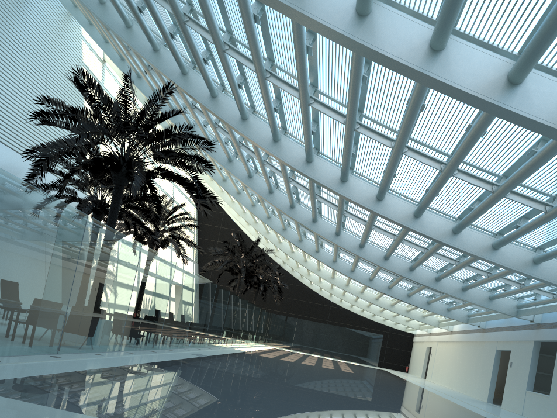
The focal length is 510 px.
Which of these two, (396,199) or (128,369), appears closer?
(128,369)

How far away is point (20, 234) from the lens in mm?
7781

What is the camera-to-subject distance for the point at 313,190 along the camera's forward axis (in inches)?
583

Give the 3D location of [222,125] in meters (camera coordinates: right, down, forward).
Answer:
(-1.78, -2.59, 17.17)

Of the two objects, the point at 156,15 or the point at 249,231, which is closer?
the point at 156,15

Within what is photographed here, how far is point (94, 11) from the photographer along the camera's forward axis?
14.1 meters

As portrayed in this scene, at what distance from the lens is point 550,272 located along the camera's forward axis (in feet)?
37.4

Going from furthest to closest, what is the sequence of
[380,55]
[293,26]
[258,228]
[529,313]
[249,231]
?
1. [249,231]
2. [258,228]
3. [529,313]
4. [293,26]
5. [380,55]

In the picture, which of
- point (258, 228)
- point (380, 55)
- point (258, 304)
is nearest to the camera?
point (380, 55)

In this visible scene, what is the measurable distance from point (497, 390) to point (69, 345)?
96.5 feet

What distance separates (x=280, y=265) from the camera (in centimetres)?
4320

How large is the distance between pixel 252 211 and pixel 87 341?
15.3 m

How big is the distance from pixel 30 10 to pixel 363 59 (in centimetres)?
1818

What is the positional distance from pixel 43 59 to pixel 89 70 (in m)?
4.23

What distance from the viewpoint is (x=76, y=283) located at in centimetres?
957

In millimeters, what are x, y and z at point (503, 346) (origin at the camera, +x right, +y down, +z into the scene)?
(9095, 5491, 19798)

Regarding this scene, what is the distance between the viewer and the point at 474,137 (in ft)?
24.7

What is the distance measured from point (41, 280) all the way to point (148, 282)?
4800 mm

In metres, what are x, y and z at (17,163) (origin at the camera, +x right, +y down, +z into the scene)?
(-9.29, -1.56, 18.94)

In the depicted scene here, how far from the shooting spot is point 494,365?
20392 mm

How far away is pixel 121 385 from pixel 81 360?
2.23 metres

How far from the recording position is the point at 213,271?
43.6 m

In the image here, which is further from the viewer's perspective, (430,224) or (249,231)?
(249,231)
